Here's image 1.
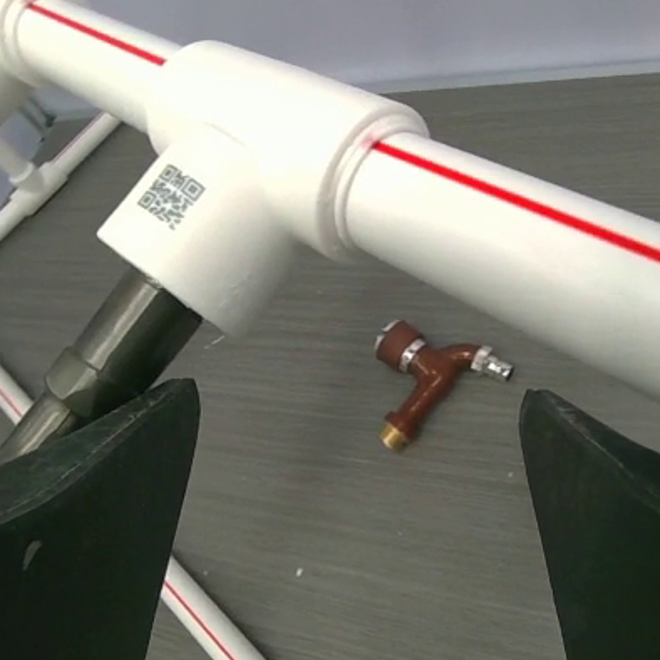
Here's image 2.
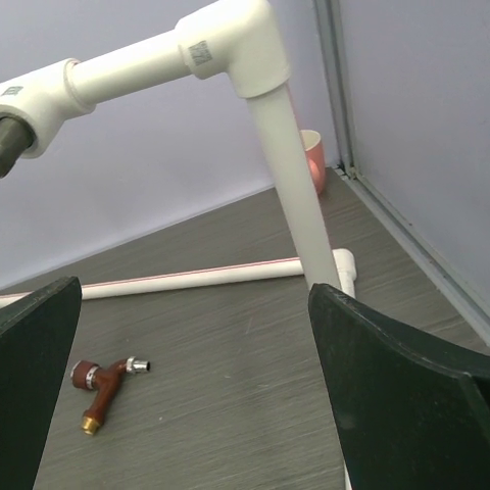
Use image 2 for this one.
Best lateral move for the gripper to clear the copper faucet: right.
